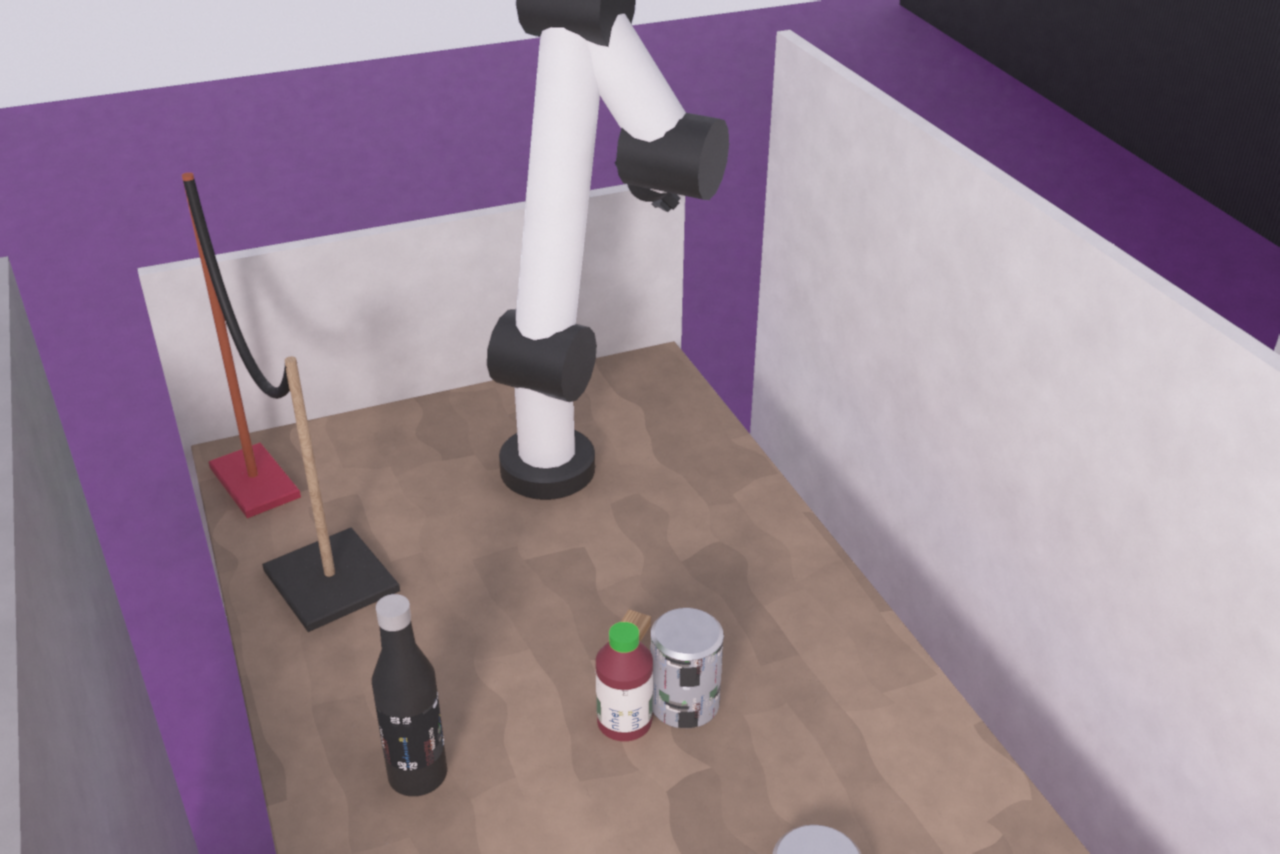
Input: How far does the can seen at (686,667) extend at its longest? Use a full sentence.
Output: Along its longest axis, the can seen at (686,667) measures 0.13 m.
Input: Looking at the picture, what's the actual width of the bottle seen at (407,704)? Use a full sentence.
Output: The span of the bottle seen at (407,704) from edge to edge is 0.06 m.
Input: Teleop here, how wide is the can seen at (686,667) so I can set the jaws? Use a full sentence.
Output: To grasp the can seen at (686,667), the gripper must open about 0.07 m.
